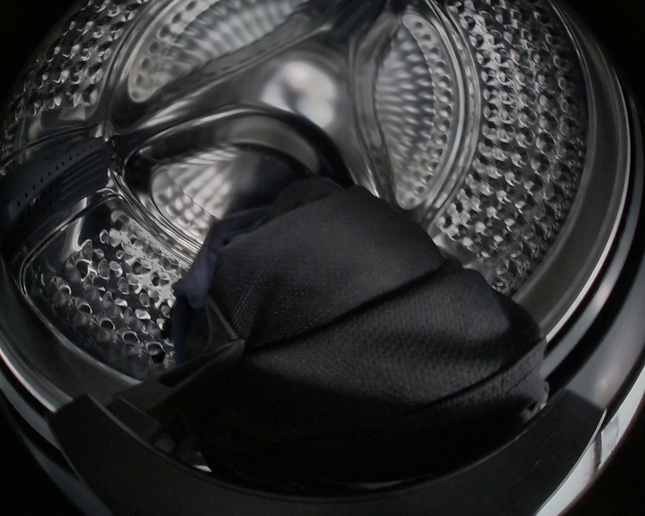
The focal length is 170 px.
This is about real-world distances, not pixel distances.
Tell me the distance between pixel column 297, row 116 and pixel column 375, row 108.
~7.8 cm
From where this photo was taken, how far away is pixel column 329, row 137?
The camera is 16.1 cm from pixel column 329, row 137.
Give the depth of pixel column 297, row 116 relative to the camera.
Maybe 14.2 cm.
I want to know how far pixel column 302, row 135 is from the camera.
That's 15.6 cm.
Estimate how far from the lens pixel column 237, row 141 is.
14.7 cm from the camera.
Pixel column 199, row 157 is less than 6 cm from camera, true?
No
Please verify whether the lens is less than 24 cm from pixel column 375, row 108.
Yes
